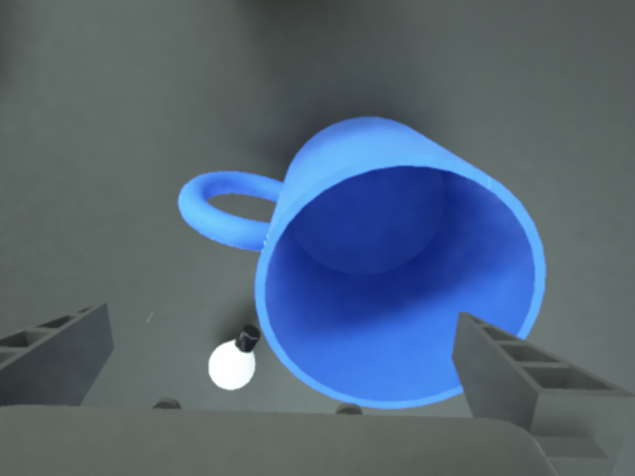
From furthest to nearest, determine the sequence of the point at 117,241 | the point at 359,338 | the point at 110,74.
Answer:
the point at 117,241, the point at 110,74, the point at 359,338

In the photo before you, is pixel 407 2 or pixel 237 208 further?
pixel 237 208

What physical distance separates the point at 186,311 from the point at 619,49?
0.26 metres

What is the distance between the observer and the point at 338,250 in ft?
0.75

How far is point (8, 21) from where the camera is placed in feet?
0.62

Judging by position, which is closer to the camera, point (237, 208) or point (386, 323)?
point (386, 323)

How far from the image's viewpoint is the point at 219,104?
202mm

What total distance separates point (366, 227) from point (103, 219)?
0.475 feet

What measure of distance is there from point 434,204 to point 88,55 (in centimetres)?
18.6

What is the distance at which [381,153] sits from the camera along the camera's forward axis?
11.6 cm

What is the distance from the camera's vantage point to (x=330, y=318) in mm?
183

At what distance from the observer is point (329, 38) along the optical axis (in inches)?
7.52

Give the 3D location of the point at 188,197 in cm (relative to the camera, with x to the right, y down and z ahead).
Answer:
(-4.5, -1.4, 14.3)

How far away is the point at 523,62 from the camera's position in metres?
0.20

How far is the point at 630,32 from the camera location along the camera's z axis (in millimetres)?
190

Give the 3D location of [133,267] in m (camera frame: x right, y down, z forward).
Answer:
(-0.107, 0.017, 0.236)

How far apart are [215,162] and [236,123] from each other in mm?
23

